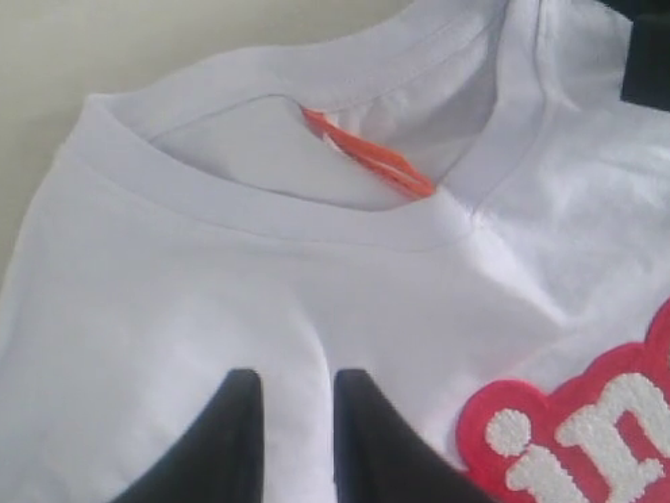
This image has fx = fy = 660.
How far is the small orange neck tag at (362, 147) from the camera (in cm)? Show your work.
True size ≈ 5.4 cm
Edge pixels: (307, 108), (430, 194)
Size in pixels = √((430 - 307)² + (194 - 108)²) = 150 px
Distance = focal length · true size / size in pixels = 660 · 5.4 / 150 = 23.8 cm
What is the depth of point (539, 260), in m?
0.255
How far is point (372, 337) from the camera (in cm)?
23.8
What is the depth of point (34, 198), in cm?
21.8
